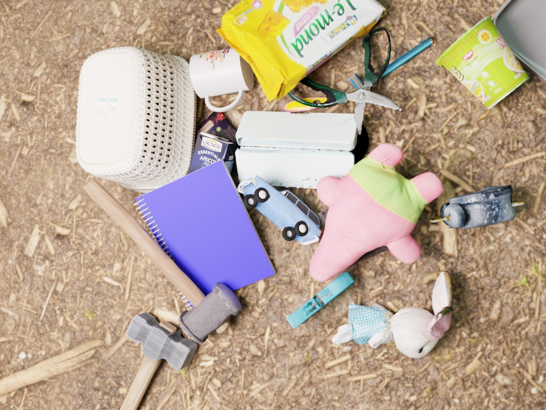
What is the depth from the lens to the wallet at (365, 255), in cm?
83.9
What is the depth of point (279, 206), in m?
0.810
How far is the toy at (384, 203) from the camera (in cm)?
78.5
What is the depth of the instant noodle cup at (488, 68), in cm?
77.9
